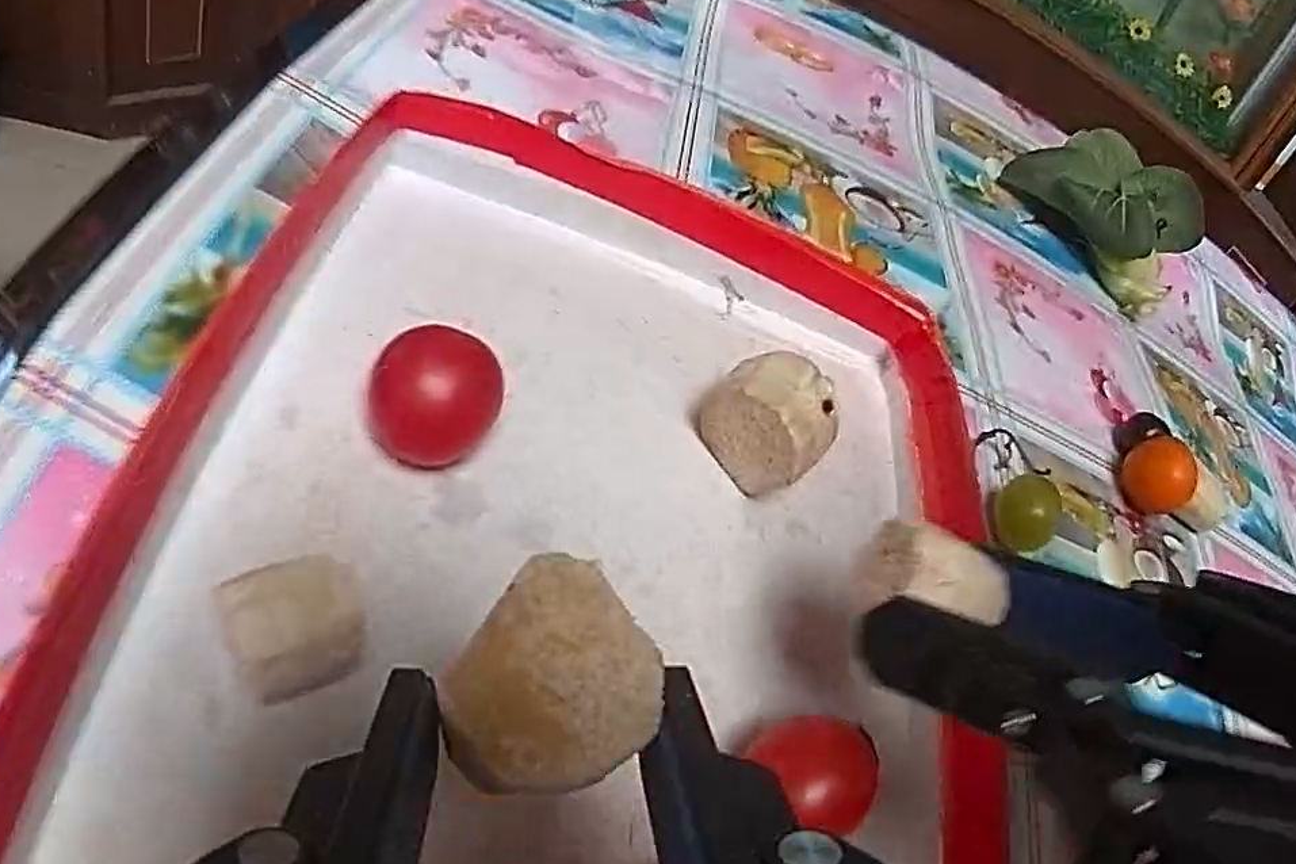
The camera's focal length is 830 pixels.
To set a sponge in the opposite half of the image from the red tomato at 436,379, should the robot put it in the right or left half?
Right.
Which vertical rule-of-thirds line is the red tomato at 436,379 farther from: right or left?
Right.
